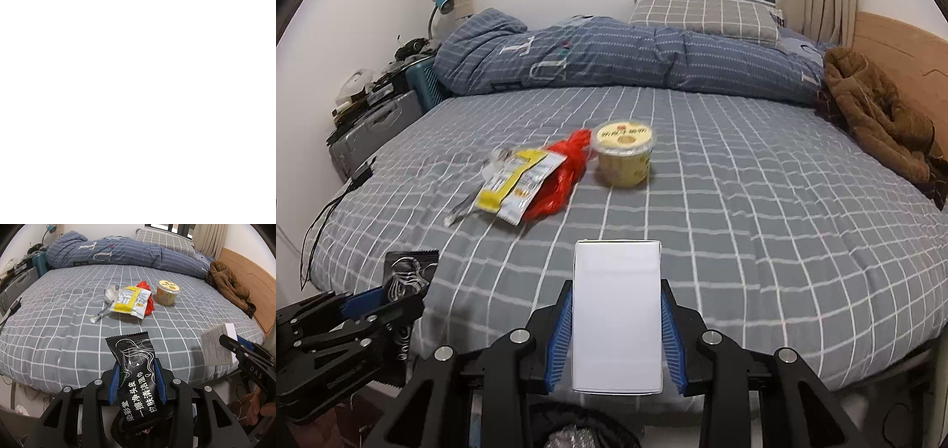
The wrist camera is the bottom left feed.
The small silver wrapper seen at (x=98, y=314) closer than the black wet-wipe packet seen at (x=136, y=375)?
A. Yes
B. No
B
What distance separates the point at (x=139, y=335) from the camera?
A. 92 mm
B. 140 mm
B
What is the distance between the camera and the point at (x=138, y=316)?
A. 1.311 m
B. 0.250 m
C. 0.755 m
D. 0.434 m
B
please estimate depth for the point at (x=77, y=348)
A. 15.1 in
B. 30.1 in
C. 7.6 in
C
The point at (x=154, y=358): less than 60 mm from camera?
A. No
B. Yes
A
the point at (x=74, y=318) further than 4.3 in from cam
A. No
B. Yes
B
